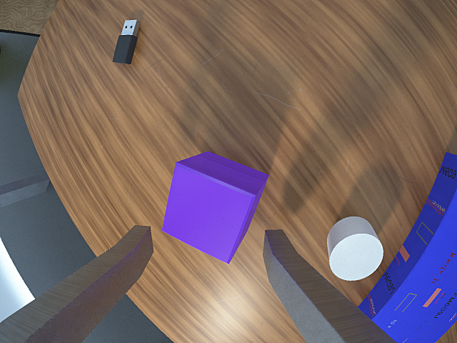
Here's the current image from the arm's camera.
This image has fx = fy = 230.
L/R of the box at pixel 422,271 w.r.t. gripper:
Right.
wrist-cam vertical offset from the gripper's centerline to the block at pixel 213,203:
3cm up.
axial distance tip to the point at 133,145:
5cm.
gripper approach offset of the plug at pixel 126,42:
4cm.
